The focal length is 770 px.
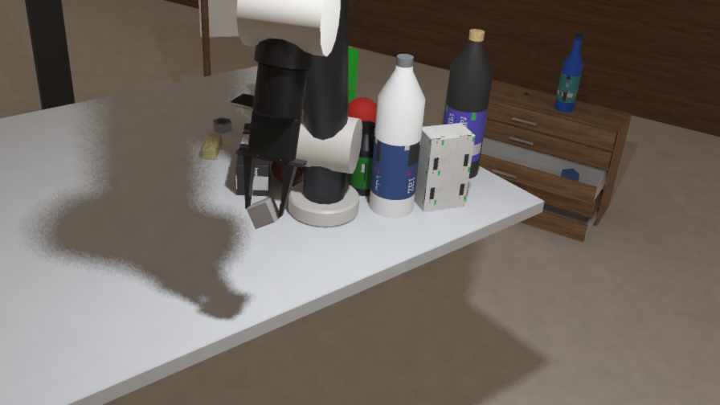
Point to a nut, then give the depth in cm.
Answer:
(222,125), 177.4 cm

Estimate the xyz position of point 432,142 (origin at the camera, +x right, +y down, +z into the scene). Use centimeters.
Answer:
(13.6, -11.2, 145.3)

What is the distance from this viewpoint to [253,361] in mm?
2337

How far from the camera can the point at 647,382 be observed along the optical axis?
2363mm

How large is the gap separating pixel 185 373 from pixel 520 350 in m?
1.04

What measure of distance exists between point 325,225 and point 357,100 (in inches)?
18.18

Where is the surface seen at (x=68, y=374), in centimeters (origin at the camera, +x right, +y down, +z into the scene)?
(-40.6, 24.1, 108.1)

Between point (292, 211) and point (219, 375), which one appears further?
point (219, 375)

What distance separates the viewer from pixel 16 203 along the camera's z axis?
1.46 metres

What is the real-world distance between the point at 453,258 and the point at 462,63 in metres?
1.43

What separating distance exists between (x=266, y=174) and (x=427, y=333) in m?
1.16

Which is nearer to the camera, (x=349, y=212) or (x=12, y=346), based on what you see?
(x=12, y=346)

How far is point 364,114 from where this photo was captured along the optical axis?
180.0cm

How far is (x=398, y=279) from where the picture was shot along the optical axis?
9.019 ft

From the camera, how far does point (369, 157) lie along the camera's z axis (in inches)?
60.12

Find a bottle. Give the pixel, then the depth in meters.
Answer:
[470, 92], 1.559 meters

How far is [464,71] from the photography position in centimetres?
154.5

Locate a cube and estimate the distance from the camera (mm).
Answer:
(263, 212), 1099 mm

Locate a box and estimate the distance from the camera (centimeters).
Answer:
(443, 166), 149.0 centimeters

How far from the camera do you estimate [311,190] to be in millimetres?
1456

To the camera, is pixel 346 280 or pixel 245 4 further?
pixel 346 280
